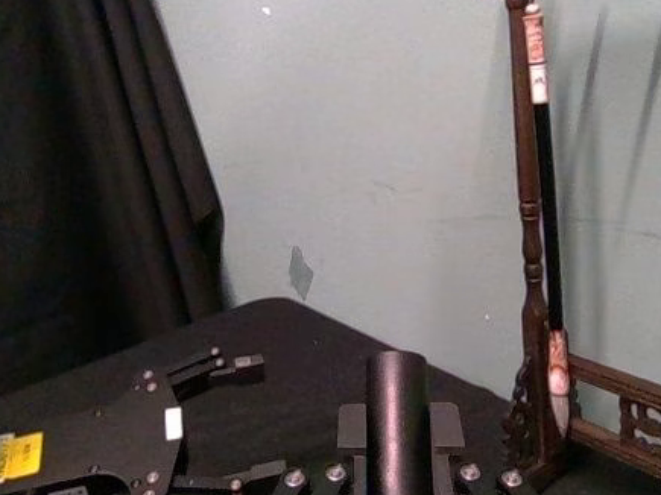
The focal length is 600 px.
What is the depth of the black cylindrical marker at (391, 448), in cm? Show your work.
Real size ≈ 1.5 cm
Edges: (366, 448), (430, 448)
Size in pixels = 430 - 366 = 64 px
Distance from the camera = focal length × real size / size in pixels = 600 × 1.5 / 64 = 14.1 cm
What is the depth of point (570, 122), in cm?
39.5
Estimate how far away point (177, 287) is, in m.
0.957
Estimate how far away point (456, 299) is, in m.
0.549
